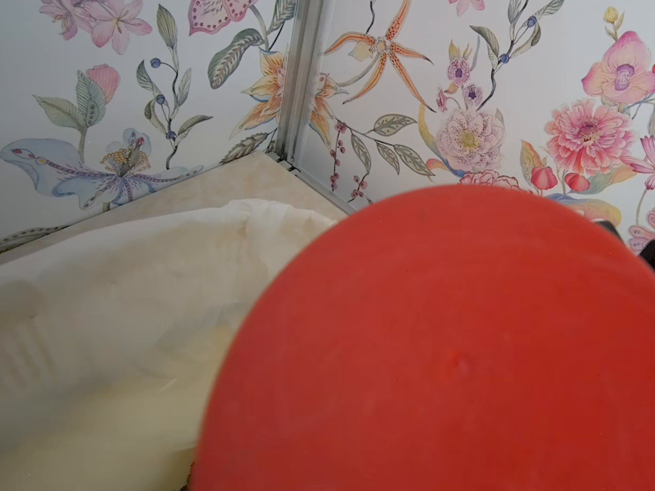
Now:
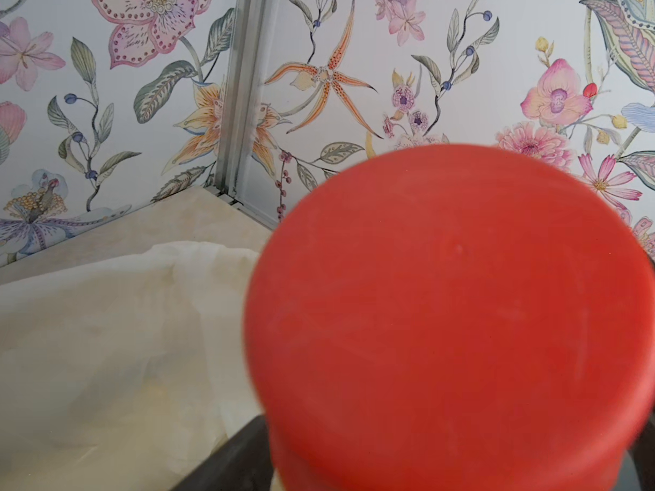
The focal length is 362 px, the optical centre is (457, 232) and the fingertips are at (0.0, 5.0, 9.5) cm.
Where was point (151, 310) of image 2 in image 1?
[226, 261]
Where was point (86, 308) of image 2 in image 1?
[173, 253]
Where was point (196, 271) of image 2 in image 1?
[266, 228]
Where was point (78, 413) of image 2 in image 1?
[163, 347]
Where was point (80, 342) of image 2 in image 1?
[166, 284]
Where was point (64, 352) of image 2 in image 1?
[154, 291]
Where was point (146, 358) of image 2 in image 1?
[220, 305]
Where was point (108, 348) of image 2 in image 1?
[189, 292]
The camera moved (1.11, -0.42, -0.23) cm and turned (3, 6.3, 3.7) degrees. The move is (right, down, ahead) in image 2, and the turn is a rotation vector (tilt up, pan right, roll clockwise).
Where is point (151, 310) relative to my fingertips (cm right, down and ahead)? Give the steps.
In image 1: (226, 261)
Lens distortion: small
Without the rotation = (226, 261) rotated by (-3, -6.3, -3.7) degrees = (167, 301)
Disparity in x = 167 - 151 = 16 px
Pixels from centre = 167 - 457 = -290 px
Depth = (focal length * move right - pixels from centre * move ahead) / disparity = (362 * 1.11 - (-290) * (-0.23)) / 16 = (401.82 - 66.7) / 16 = 335.12 / 16 = 20.9 cm
Right of the camera ≈ -17.7 cm
Down from the camera ≈ 4.3 cm
Offset = (right, down, depth) - fingertips = (-17.7, 4.3, 20.9) - (0.0, 5.0, 9.5) = (-17.7, -0.7, 11.4) cm
If I closed now, would that point be between the fingertips? no
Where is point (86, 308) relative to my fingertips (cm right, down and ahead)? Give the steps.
In image 1: (173, 253)
Lens distortion: small
Without the rotation = (173, 253) rotated by (-3, -6.3, -3.7) degrees = (103, 297)
Disparity in x = 103 - 86 = 17 px
Pixels from centre = 103 - 457 = -354 px
Depth = (focal length * move right - pixels from centre * move ahead) / disparity = (362 * 1.11 - (-354) * (-0.23)) / 17 = (401.82 - 81.42) / 17 = 320.4 / 17 = 18.8 cm
Right of the camera ≈ -19.3 cm
Down from the camera ≈ 3.7 cm
Offset = (right, down, depth) - fingertips = (-19.3, 3.7, 18.8) - (0.0, 5.0, 9.5) = (-19.3, -1.3, 9.3) cm
If I closed now, would that point be between the fingertips? no
